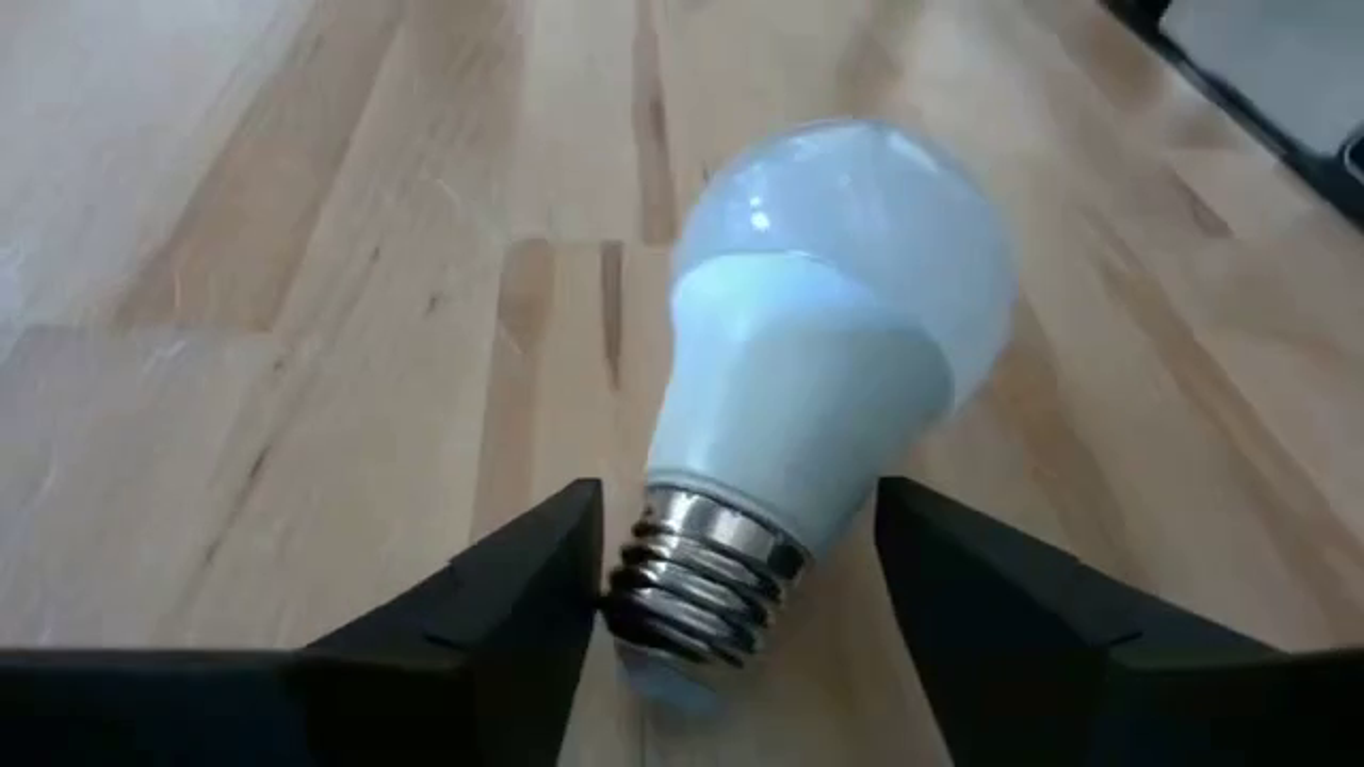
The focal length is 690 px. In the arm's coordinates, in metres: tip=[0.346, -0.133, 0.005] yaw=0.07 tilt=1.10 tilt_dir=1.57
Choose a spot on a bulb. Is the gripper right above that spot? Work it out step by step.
Bulb: pixel (845, 278)
Spot straight below the gripper: (750, 509)
Error right in the image ≈ 0.007 m
Error up in the image ≈ 0.014 m
Image right, in the arm's axes = (cos(yaw), sin(yaw)) = (cos(0.07), sin(0.07)) = (0.998, 0.070)
Image up, in the arm's axes = (-sin(yaw), cos(yaw)) = (-0.070, 0.998)
Move = error right * image right + error up * image up = 0.007 * (0.998, 0.070) + 0.014 * (-0.070, 0.998) = (0.006, 0.014) m
New position = tip + move = (0.346, -0.133) + (0.006, 0.014) = (0.352, -0.119) m
Distance to move = sqrt(0.006^2 + 0.014^2) = 0.015 m
Lined up (within 0.02 m)? 0.015 < 0.02, so yes
